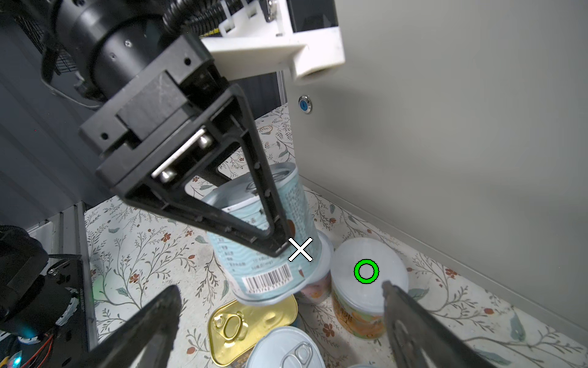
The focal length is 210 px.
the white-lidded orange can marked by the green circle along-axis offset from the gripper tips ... 3.4 inches
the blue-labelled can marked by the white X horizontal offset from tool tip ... right 0.5 inches
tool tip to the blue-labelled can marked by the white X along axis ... 1.2 inches
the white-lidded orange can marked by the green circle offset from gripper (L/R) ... right 3.4 inches
